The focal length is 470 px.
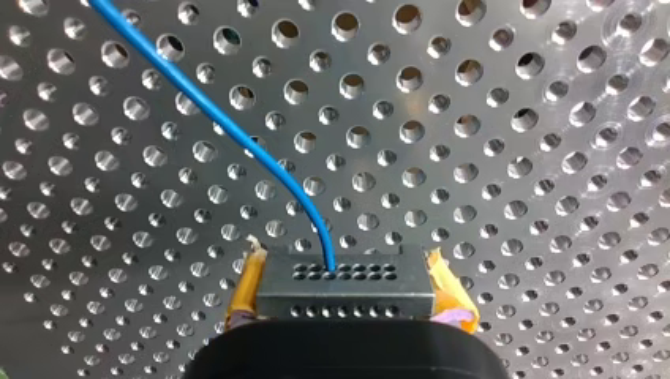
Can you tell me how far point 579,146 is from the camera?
179 millimetres

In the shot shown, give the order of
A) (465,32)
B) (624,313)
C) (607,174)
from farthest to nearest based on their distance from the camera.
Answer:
(624,313), (607,174), (465,32)

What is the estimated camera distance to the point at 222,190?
20.1 centimetres

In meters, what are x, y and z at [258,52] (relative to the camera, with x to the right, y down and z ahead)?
(-0.027, -0.052, 0.164)

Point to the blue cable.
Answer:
(229,125)

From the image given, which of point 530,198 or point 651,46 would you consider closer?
point 651,46

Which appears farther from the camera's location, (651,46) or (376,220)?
(376,220)

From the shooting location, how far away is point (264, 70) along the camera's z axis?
0.170 meters

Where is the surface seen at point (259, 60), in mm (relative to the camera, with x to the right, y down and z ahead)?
(-27, -50, 167)

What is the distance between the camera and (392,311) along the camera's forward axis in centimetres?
11.9

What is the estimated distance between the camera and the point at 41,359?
0.268 m

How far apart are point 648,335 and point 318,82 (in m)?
0.206

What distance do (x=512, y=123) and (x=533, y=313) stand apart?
0.340 feet

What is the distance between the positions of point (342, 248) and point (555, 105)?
10.3 cm

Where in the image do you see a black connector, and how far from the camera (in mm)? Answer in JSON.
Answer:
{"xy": [343, 278], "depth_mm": 125}

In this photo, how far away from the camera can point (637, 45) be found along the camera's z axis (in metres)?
0.157

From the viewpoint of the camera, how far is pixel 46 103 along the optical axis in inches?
7.00

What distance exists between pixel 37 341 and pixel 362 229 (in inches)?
7.57

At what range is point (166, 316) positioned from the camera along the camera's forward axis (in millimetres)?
243
